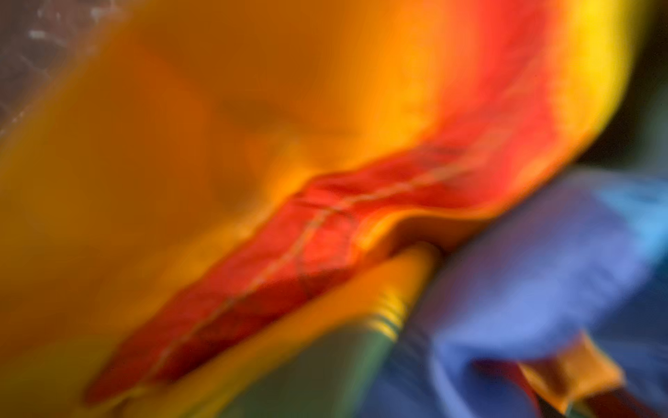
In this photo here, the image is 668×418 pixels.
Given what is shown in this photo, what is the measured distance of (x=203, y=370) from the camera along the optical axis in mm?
85

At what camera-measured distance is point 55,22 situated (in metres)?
0.14

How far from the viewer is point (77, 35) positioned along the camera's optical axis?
5.52 inches

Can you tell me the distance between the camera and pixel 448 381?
8.4cm

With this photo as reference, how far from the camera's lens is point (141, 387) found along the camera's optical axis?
116 millimetres

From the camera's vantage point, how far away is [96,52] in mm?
140

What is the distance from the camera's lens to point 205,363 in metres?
0.09

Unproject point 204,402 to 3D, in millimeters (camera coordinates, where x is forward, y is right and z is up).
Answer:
(86, -47, -67)

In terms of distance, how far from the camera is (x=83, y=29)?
14.1 centimetres

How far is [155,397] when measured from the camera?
64 mm
